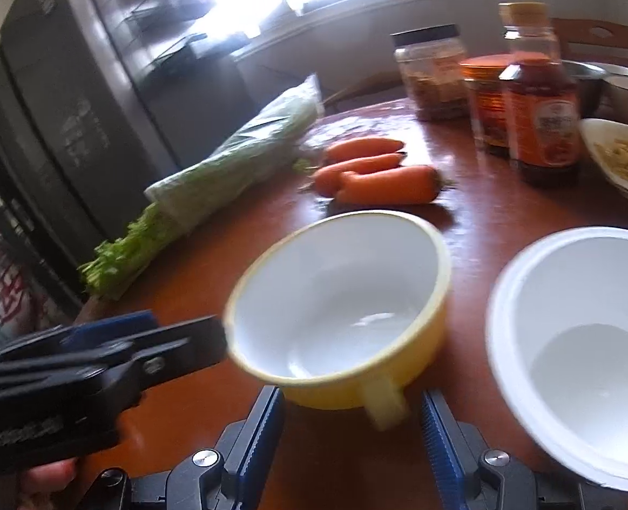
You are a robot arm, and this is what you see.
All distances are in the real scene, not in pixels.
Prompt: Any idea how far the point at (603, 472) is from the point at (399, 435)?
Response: 9.5 cm

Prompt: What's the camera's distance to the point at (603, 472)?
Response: 4.5 cm

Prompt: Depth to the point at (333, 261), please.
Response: 19.6 cm

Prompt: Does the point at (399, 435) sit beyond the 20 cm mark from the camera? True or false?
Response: False

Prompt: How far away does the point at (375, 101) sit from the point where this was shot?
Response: 116.4 cm

